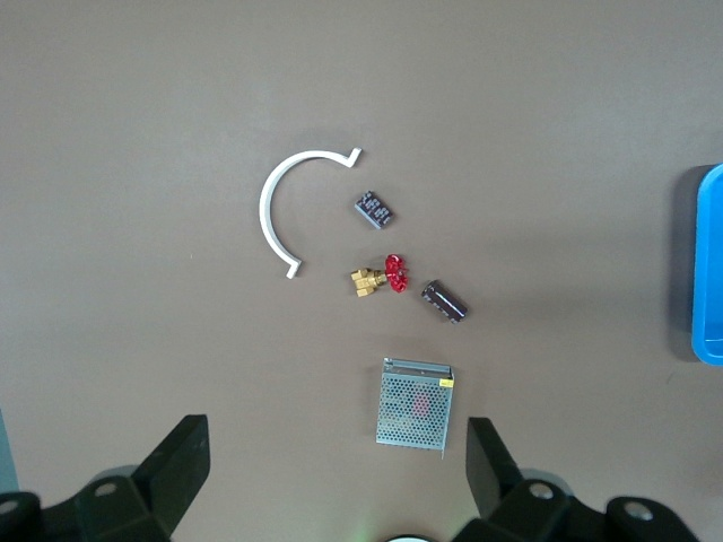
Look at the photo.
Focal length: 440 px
- Required end-effector translation to the small red valve wheel seen at (395,271)?
- You'd move 0.050 meters to the right, 0.032 meters up and 0.415 meters forward.
